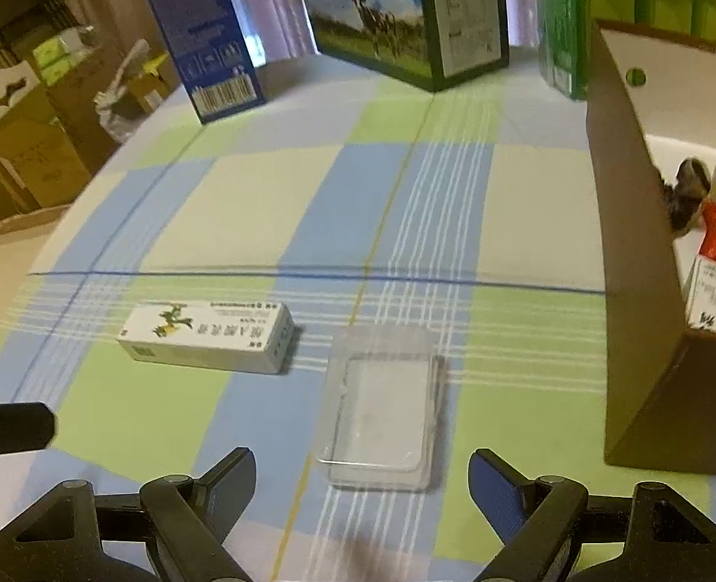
- point (x=535, y=390) z-depth: 24.2 centimetres
- spatial distance point (x=490, y=581) to the brown box at (x=647, y=266): 16.4 centimetres
- more distant: point (x=129, y=276) or the brown box at (x=647, y=266): Point (x=129, y=276)
- farther-by point (x=199, y=283) vs point (x=47, y=482): 10.1 centimetres
- point (x=609, y=60) depth from viewpoint: 25.3 centimetres
- camera range to point (x=490, y=581): 5.6 centimetres
- point (x=129, y=276) distance from point (x=609, y=60): 42.7 centimetres
- Distance (point (x=47, y=482), point (x=113, y=88)): 110.3 centimetres
